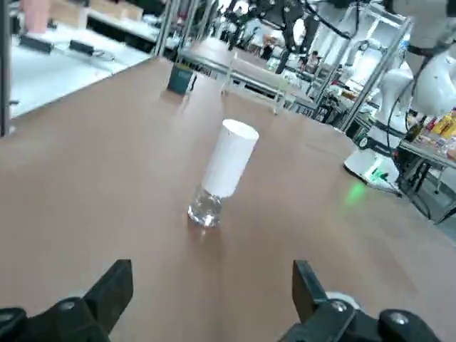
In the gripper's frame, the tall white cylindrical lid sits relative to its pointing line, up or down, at 7 cm up.
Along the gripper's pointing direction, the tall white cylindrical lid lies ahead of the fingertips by 25 cm.
